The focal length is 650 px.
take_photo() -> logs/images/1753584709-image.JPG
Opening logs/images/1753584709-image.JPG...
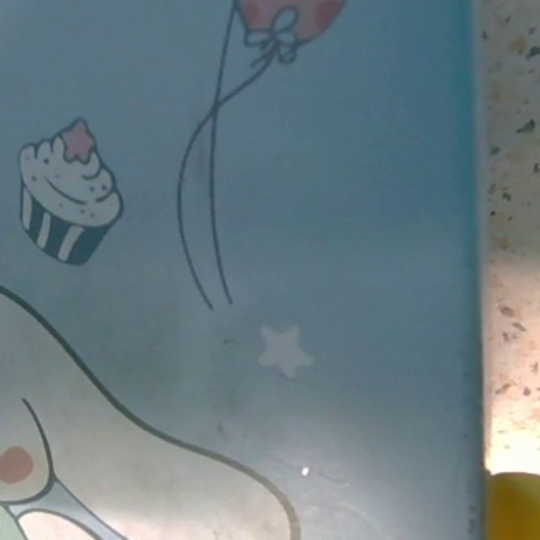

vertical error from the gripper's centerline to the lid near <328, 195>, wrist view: 5 centimeters up
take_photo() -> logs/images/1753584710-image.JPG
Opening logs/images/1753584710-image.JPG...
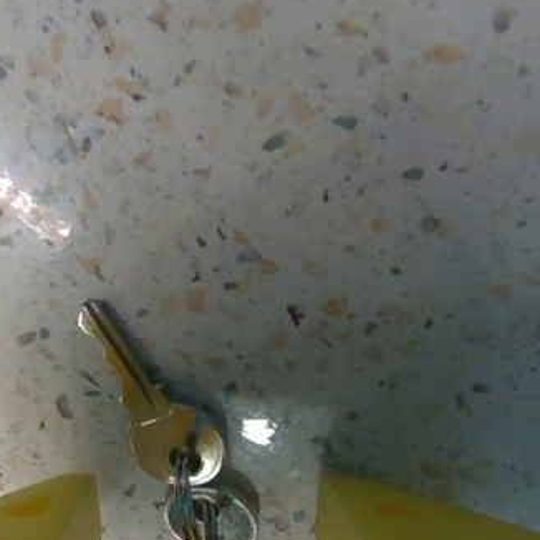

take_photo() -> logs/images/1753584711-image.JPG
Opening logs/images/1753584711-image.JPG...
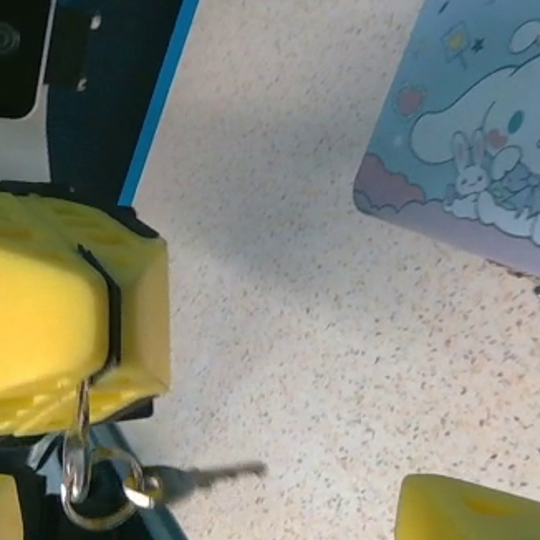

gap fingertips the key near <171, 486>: 44 centimeters
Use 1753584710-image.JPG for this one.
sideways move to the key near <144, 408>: 1 centimeter to the left
